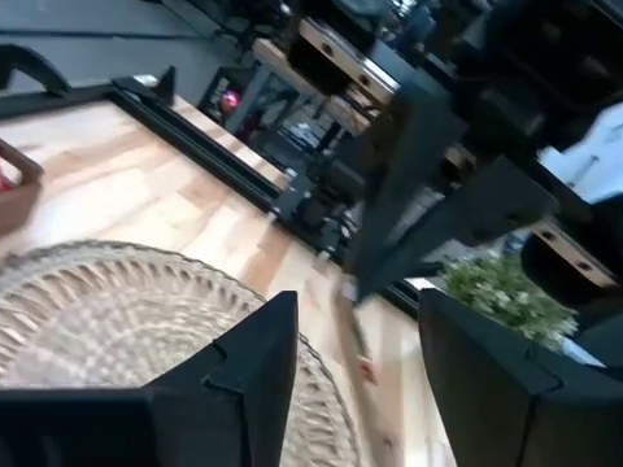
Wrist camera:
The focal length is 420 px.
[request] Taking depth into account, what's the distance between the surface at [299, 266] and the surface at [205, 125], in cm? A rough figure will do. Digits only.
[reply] 36
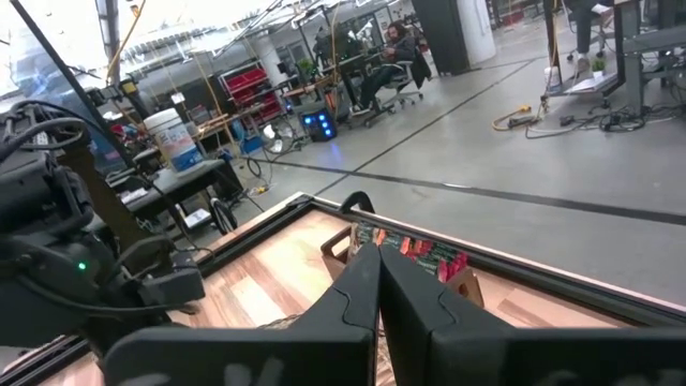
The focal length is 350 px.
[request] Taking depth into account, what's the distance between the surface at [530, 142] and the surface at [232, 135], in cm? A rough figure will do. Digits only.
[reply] 375
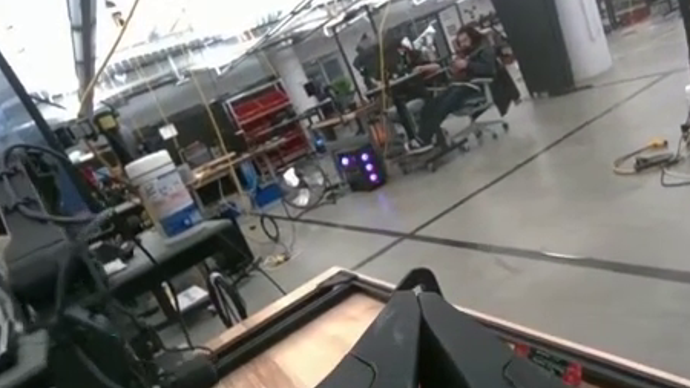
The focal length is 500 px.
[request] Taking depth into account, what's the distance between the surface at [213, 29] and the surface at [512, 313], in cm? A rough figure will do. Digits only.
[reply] 406
